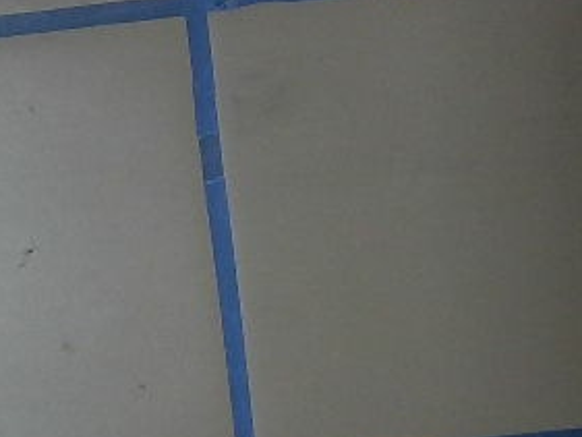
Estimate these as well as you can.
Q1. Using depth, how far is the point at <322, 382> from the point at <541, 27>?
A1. Going straight from the point at <322, 382> to the point at <541, 27> covers 20.2 centimetres.

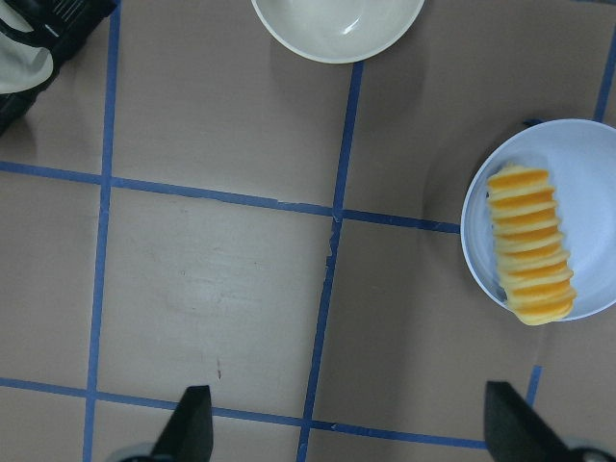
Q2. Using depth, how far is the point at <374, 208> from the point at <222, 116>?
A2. Going straight from the point at <374, 208> to the point at <222, 116> covers 17.9 centimetres.

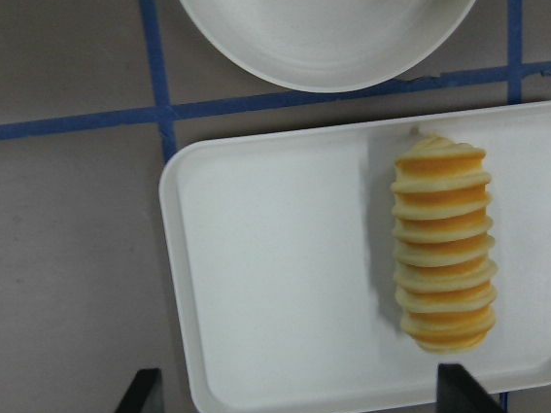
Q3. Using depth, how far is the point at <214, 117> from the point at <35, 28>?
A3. Going straight from the point at <214, 117> to the point at <35, 28> covers 12.4 centimetres.

